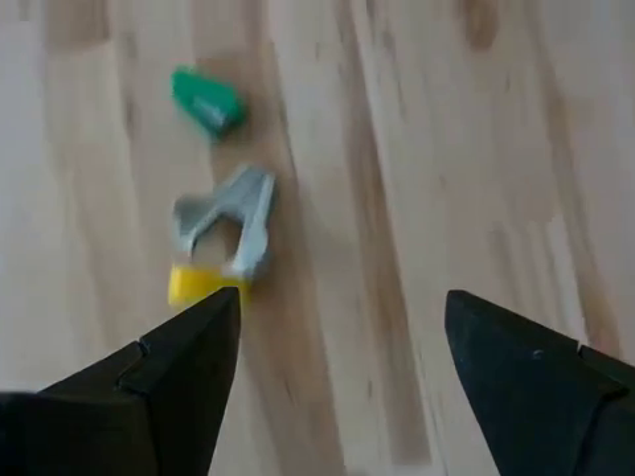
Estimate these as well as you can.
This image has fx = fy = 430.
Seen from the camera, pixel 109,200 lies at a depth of 22.7 centimetres.
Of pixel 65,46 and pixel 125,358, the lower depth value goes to pixel 125,358.
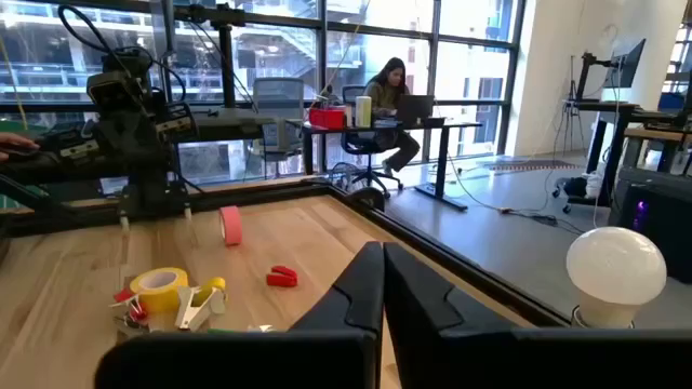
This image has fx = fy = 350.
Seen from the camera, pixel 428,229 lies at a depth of 277.3 centimetres.
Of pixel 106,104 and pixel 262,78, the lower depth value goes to pixel 106,104.
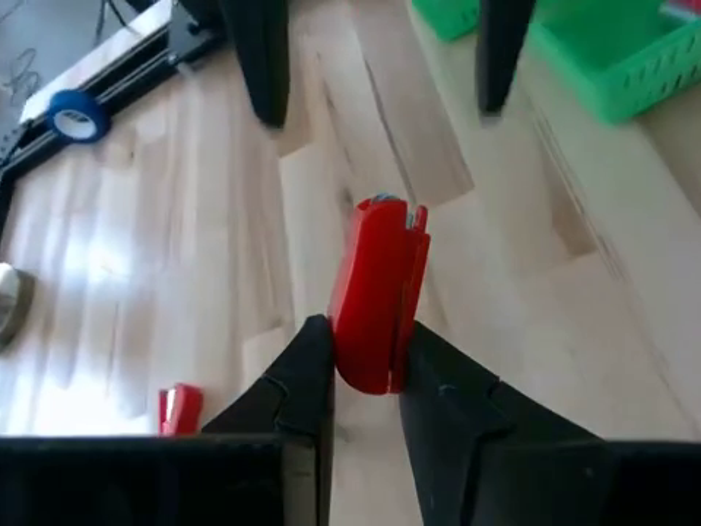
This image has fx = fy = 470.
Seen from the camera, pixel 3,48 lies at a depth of 369.4 centimetres.
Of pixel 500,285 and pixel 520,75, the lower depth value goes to pixel 500,285.
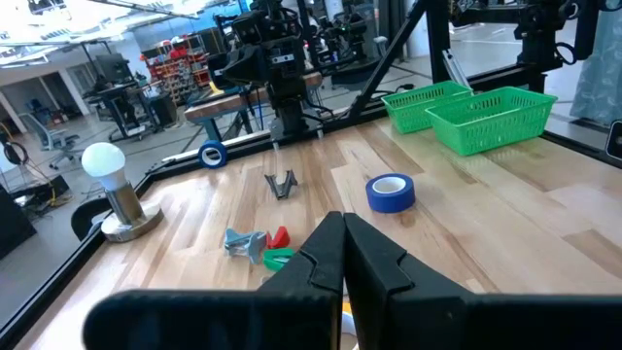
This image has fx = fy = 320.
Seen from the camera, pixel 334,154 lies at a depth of 62.0 centimetres.
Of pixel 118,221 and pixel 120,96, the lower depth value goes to pixel 118,221.
